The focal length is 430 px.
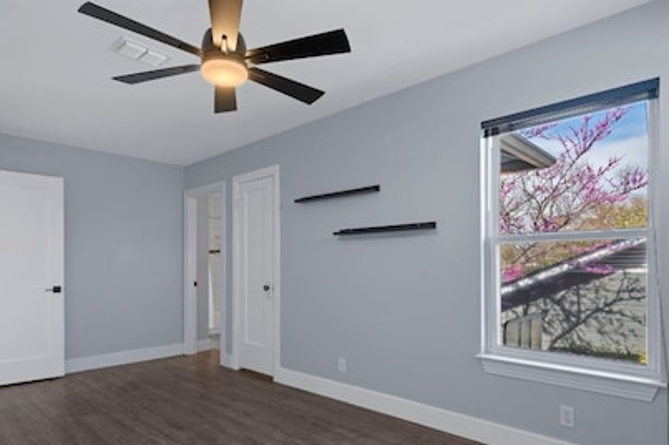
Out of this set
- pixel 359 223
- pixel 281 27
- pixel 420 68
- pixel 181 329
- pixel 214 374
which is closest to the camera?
pixel 281 27

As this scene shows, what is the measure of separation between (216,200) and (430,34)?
5845mm

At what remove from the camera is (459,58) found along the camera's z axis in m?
3.13

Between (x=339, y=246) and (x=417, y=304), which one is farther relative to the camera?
(x=339, y=246)

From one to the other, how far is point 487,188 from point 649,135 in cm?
94

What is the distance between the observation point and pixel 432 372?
126 inches

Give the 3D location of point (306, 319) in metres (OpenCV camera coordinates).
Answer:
(-0.28, 0.98, 4.23)

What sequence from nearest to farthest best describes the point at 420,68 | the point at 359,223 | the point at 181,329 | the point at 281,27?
the point at 281,27
the point at 420,68
the point at 359,223
the point at 181,329

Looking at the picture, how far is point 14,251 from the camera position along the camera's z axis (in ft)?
14.7

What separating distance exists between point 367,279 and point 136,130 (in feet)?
9.41

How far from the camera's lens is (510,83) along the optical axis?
3.01 m

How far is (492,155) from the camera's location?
10.3 feet

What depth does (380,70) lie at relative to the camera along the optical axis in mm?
3278

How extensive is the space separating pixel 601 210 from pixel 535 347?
0.96 meters

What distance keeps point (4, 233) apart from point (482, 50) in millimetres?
4768

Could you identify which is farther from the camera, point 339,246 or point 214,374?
point 214,374

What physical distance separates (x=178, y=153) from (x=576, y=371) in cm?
481

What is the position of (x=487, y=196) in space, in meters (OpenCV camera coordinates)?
(1.07, -0.16, 3.10)

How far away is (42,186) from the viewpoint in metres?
4.69

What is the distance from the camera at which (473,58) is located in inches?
123

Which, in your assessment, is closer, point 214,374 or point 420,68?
point 420,68

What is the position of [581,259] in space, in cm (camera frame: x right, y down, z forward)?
(153, 24, 270)

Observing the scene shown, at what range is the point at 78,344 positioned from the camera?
4936 mm
